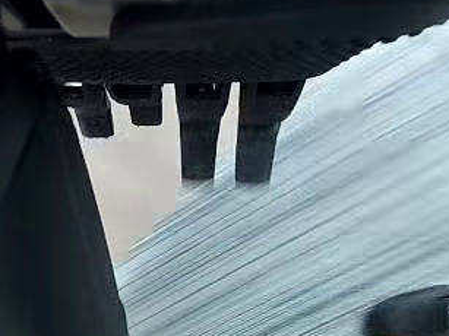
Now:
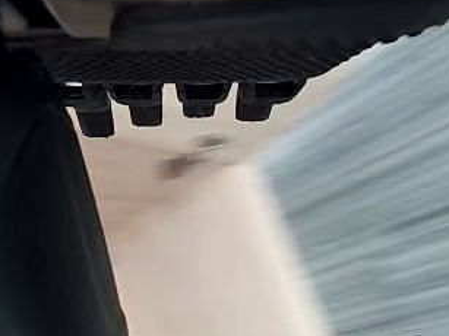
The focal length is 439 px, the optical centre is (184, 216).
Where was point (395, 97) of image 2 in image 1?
[182, 242]
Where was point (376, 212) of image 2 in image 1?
out of view
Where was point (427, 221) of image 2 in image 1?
out of view
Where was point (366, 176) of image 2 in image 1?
[162, 314]
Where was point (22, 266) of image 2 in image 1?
on the gripper
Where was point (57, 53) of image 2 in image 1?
on the gripper
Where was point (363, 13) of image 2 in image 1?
on the gripper
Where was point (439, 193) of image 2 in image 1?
[222, 331]
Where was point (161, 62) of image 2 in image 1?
on the gripper
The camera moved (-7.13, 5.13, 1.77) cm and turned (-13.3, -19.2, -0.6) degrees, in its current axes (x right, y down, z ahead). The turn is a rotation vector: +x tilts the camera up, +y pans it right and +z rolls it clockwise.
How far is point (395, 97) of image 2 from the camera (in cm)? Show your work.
Match in image 1: (182, 242)
Lens distortion: small
Corrected for the turn = (182, 242) rotated by (13.3, 19.2, 0.6) degrees = (337, 138)
Disparity in x = 337 - 395 = -58 px
Pixels from centre = 337 - 184 = 153 px
Depth = (focal length · move right - pixels from centre · move ahead) / disparity = (439 · (-7.13) - 153 · 1.77) / (-58) = (-3130.07 - 270.81) / (-58) = -3400.88 / (-58) = 58.6 cm
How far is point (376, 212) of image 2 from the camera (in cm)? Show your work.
Match in image 1: out of view, so can't triangulate
Depth ≈ 61.5 cm
